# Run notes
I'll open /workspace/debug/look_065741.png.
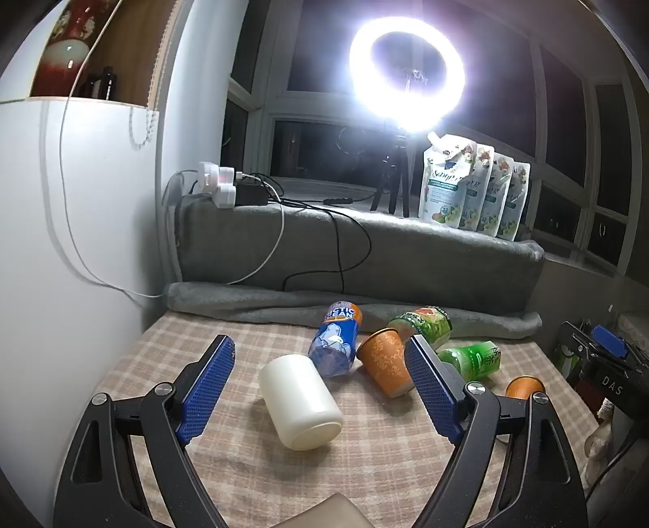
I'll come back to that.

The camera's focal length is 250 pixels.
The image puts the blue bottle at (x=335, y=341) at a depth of thirty-two centimetres.
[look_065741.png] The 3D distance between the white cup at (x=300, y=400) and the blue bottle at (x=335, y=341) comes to eleven centimetres.
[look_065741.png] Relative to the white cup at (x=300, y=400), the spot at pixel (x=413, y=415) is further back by six centimetres.
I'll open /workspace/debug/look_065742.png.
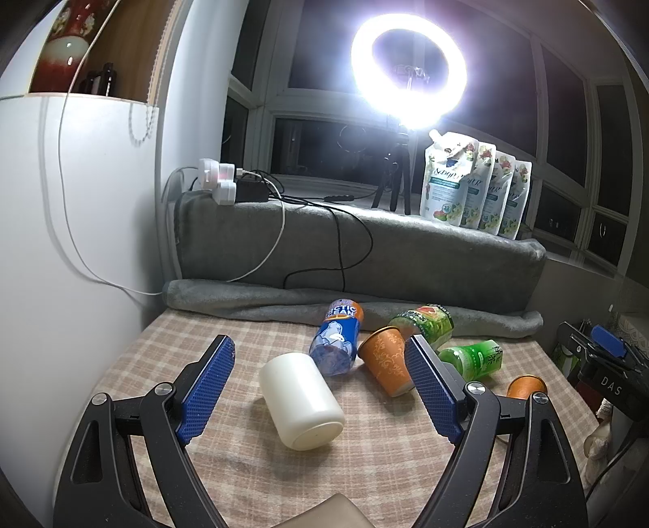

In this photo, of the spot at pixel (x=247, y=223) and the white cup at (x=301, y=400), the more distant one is the spot at pixel (x=247, y=223).
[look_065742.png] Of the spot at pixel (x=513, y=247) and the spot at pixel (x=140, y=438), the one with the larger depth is the spot at pixel (x=513, y=247).
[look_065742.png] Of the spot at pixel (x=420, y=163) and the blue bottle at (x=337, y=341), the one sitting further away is the spot at pixel (x=420, y=163).
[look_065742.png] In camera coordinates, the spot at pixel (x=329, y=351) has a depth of thirty-two centimetres.
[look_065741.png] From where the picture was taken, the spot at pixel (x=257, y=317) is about forty-three centimetres away.
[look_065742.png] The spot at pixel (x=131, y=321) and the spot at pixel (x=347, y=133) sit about one hundred fourteen centimetres from each other.
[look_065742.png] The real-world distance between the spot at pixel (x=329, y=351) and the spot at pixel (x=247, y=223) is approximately twenty-six centimetres.
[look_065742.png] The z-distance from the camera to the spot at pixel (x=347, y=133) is one hundred six centimetres.
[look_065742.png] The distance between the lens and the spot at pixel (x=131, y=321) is thirty-seven centimetres.
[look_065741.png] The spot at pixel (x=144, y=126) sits thirty-two centimetres from the camera.
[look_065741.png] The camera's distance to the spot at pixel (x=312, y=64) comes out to eighty-nine centimetres.
